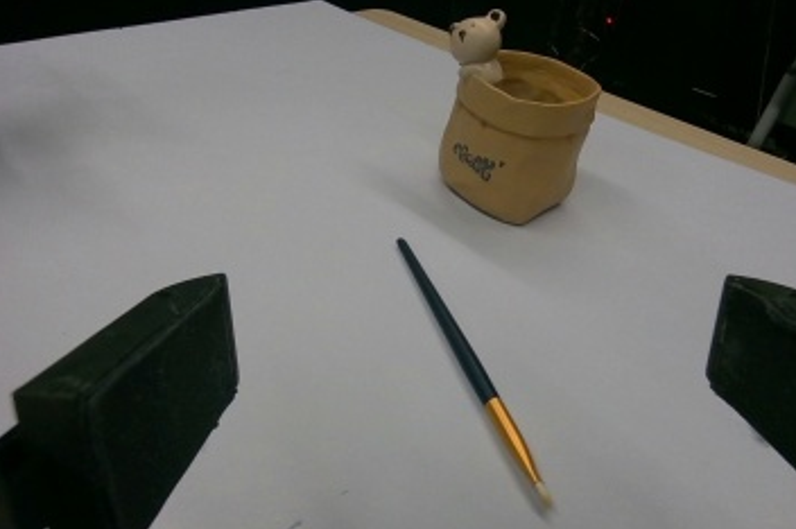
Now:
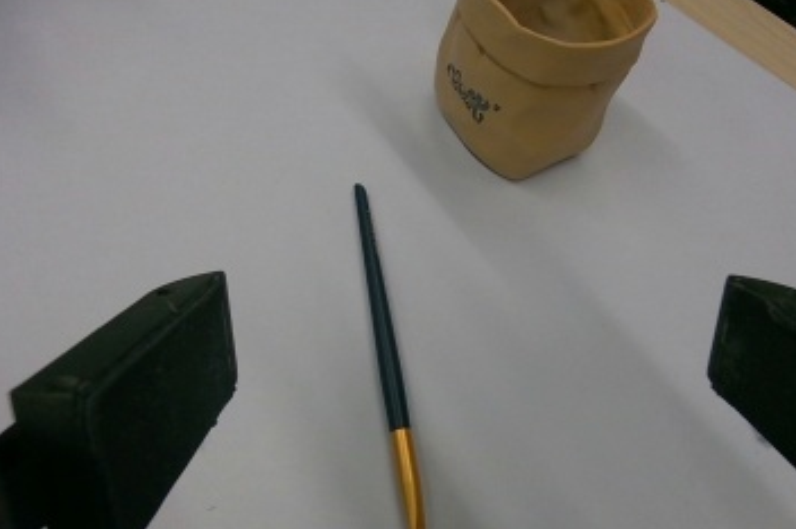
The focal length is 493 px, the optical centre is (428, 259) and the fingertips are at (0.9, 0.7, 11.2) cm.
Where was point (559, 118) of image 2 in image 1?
[549, 165]
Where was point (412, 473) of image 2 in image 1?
[514, 430]
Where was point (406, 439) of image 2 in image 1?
[500, 405]
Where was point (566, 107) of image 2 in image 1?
[553, 155]
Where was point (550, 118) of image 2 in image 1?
[543, 165]
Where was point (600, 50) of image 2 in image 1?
[570, 108]
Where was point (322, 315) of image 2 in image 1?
[396, 333]
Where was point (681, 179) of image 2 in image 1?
[645, 213]
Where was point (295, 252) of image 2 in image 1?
[358, 291]
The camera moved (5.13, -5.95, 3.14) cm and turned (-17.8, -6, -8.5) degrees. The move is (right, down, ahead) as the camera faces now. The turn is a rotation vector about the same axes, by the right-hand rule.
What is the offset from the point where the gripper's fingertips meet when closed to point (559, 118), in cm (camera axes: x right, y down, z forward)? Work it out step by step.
Match in image 1: (549, 165)
Lens distortion: small
Corrected for the turn = (549, 165) rotated by (17.8, 6, 8.5) degrees = (650, 11)
Parallax in y = 11 - 118 = -107 px
Pixels from centre = 11 - 259 = -248 px
Depth = (focal length · move down - pixels from centre · move ahead) / parallax = (493 · (-5.95) - (-248) · 3.14) / (-107) = (-2933.35 - (-778.72)) / (-107) = -2154.63 / (-107) = 20.1 cm
Right of the camera = (x - centre x) · depth / focal length = (559 - 428) · 20.1 / 493 = 5.3 cm
Down from the camera = (y - centre y) · depth / focal length = (118 - 259) · 20.1 / 493 = -5.7 cm
From the fingertips = (right, down, depth) - fingertips = (5.3, -5.7, 20.1) - (0.9, 0.7, 11.2) = (4.4, -6.4, 8.9) cm
Between the fingers? no
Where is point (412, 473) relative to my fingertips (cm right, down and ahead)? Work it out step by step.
Match in image 1: (514, 430)
Lens distortion: small
Corrected for the turn = (514, 430) rotated by (17.8, 6, 8.5) degrees = (547, 287)
Parallax in y = 287 - 473 = -186 px
Pixels from centre = 287 - 259 = 28 px
Depth = (focal length · move down - pixels from centre · move ahead) / parallax = (493 · (-5.95) - 28 · 3.14) / (-186) = (-2933.35 - 87.92) / (-186) = -3021.27 / (-186) = 16.2 cm
Right of the camera = (x - centre x) · depth / focal length = (412 - 428) · 16.2 / 493 = -0.5 cm
Down from the camera = (y - centre y) · depth / focal length = (473 - 259) · 16.2 / 493 = 7.0 cm
From the fingertips = (right, down, depth) - fingertips = (-0.5, 7.0, 16.2) - (0.9, 0.7, 11.2) = (-1.4, 6.3, 5.0) cm
Between the fingers? no
